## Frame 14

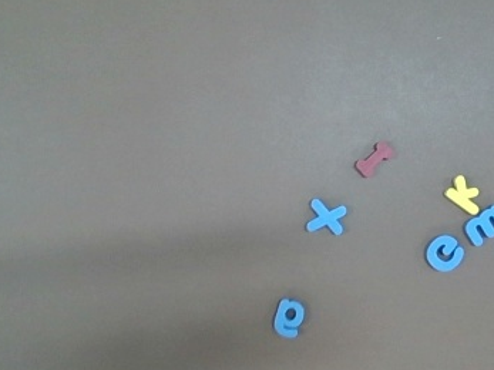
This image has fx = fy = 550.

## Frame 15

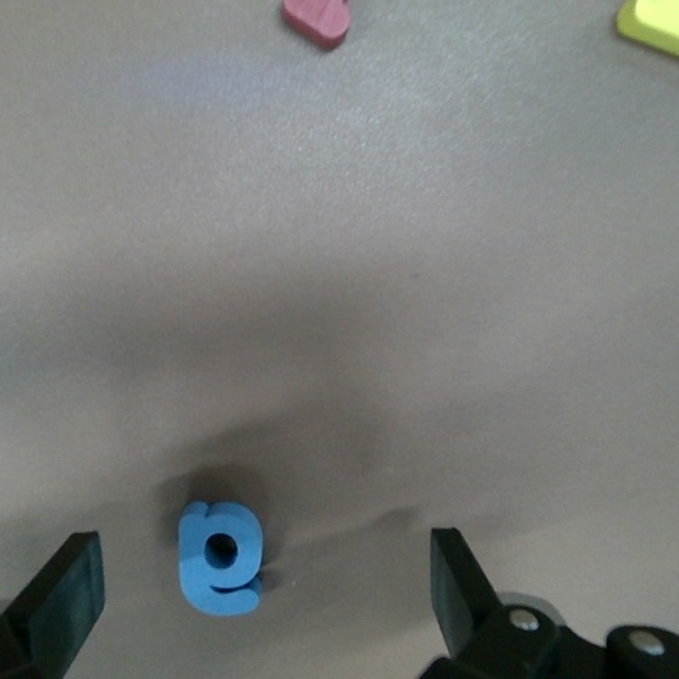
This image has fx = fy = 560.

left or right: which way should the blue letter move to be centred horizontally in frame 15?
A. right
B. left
A. right
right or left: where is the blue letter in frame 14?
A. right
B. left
A. right
